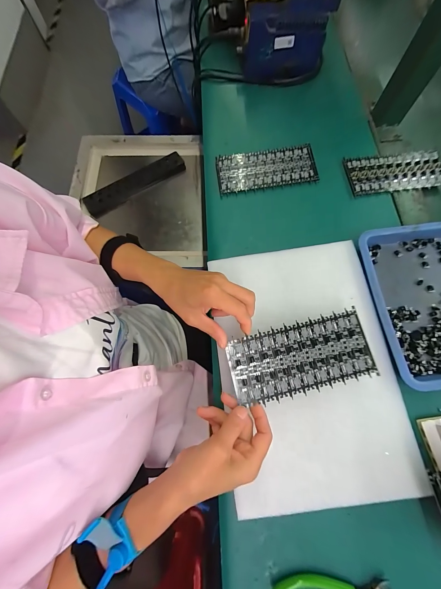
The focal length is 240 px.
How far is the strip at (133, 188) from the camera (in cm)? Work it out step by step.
Edges: (87, 211), (183, 159)
Actual size ≈ 29.8 cm
Apparent size = √((183 − 87)² + (211 − 159)²) = 109 px
Depth = focal length × actual size ÷ apparent size = 240 × 29.8 ÷ 109 = 65.6 cm
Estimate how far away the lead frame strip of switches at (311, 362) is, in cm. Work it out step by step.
Edges: (230, 375), (366, 339)
Actual size ≈ 16.1 cm
Apparent size = √((366 − 230)² + (375 − 339)²) = 141 px
Depth = focal length × actual size ÷ apparent size = 240 × 16.1 ÷ 141 = 27.4 cm
